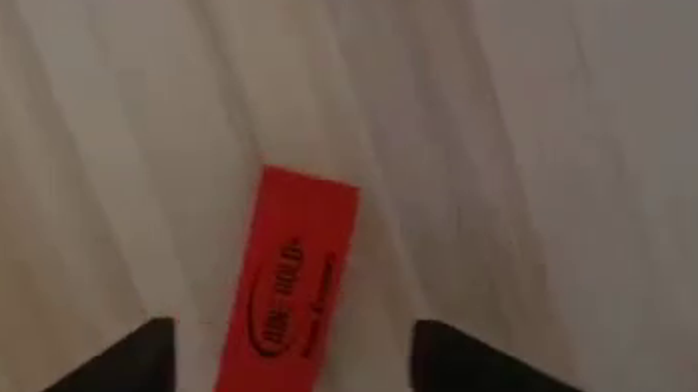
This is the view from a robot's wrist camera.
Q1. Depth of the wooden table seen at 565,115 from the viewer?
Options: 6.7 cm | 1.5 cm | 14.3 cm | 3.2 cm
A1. 14.3 cm

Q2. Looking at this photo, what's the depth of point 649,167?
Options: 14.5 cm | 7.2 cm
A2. 14.5 cm

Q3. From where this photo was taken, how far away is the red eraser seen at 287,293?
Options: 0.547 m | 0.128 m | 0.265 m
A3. 0.128 m

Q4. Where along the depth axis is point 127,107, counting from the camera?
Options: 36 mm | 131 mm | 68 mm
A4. 131 mm

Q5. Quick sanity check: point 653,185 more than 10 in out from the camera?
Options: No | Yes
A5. No

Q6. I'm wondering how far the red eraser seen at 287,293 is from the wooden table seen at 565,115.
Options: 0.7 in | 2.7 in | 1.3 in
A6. 2.7 in

